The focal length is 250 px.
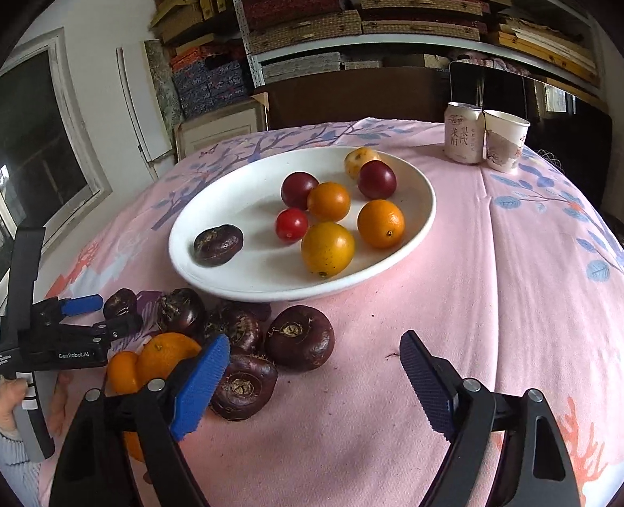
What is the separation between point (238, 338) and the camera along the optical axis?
0.139 metres

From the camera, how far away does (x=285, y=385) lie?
131mm

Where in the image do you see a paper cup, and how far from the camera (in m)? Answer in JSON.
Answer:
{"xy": [505, 142], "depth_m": 0.241}

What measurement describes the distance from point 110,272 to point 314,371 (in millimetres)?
315

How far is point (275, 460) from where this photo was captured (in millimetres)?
96

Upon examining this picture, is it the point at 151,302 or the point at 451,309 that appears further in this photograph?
the point at 151,302

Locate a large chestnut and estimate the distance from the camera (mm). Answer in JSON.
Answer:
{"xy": [300, 336], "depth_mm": 134}

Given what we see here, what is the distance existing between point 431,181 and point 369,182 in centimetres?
10.4

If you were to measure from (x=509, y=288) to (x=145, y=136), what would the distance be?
1.665m

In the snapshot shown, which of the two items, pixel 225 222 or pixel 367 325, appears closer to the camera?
pixel 367 325

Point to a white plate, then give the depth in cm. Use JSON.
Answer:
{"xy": [241, 194], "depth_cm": 30.4}

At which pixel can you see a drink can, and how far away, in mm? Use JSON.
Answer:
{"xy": [464, 133], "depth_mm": 279}

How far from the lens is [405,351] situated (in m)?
0.101

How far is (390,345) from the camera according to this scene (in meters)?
0.137

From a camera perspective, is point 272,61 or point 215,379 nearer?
point 215,379

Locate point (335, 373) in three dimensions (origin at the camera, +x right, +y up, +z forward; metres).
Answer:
(0.014, -0.069, 0.132)

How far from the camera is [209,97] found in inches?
47.69

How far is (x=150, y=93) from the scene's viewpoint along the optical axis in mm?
1036

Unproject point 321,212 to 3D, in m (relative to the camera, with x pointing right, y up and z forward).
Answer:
(0.008, 0.036, 0.214)

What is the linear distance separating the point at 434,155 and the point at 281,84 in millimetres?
1030

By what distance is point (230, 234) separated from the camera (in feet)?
0.681
